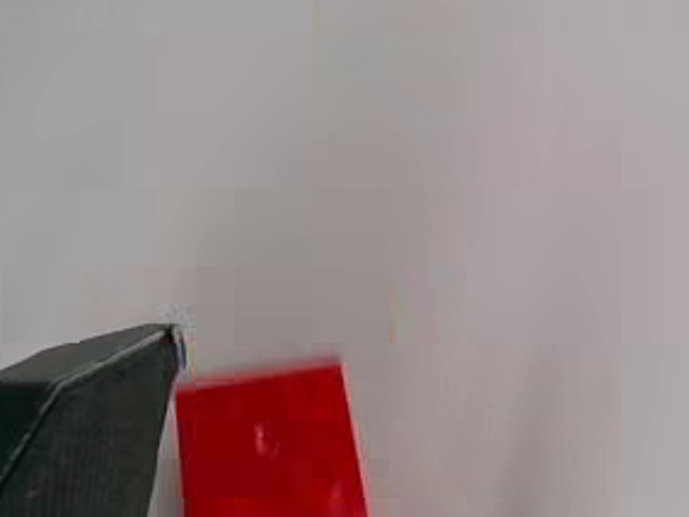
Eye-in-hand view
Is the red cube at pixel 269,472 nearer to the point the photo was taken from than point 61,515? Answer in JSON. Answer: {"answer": false}
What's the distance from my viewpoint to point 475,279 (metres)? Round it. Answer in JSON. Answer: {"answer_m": 0.21}
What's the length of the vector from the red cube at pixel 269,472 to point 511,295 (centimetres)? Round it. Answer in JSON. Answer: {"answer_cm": 7}
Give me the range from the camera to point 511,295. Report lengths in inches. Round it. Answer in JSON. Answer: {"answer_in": 8}
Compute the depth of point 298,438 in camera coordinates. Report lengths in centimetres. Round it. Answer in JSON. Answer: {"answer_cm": 16}
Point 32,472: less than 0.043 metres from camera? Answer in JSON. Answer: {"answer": false}
